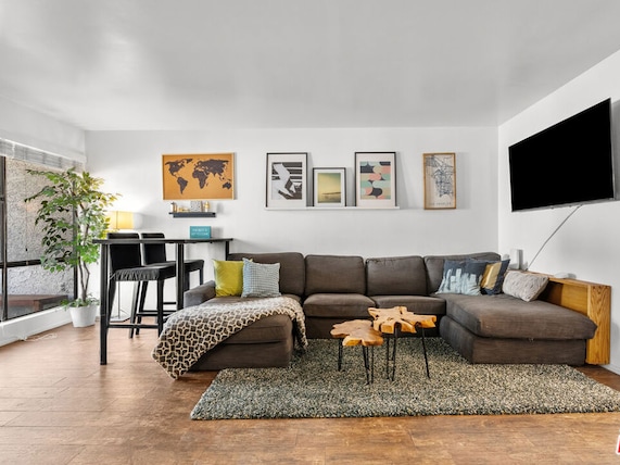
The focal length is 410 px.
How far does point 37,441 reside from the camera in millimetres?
2219

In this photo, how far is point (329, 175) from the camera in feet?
16.9

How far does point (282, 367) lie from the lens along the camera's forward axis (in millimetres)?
3243

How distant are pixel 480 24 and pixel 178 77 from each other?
7.96 ft

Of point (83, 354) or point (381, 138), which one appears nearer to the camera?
point (83, 354)

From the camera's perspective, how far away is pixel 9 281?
14.2 ft

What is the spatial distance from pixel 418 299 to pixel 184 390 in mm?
2391

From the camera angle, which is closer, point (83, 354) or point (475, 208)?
point (83, 354)

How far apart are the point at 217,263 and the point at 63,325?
7.58 feet

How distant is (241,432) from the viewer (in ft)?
7.43

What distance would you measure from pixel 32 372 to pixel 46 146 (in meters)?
2.62

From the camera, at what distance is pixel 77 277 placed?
17.6ft

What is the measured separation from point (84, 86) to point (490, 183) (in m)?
4.58

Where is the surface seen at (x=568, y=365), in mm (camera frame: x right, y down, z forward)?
(2062, 1061, 3228)

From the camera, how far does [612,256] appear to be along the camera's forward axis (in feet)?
10.3

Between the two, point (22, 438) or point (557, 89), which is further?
point (557, 89)

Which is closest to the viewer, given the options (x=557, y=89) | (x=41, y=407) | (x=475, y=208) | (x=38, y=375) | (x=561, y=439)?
(x=561, y=439)

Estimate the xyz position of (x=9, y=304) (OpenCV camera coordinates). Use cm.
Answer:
(-309, 74, 432)

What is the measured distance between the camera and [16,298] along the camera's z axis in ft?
14.6

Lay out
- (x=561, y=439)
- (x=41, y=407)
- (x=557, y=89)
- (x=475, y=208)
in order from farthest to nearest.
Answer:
(x=475, y=208), (x=557, y=89), (x=41, y=407), (x=561, y=439)

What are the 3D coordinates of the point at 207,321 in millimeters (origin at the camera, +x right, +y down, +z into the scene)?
(-781, 679, 3183)

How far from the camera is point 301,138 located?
205 inches

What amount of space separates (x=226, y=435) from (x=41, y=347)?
9.31 feet
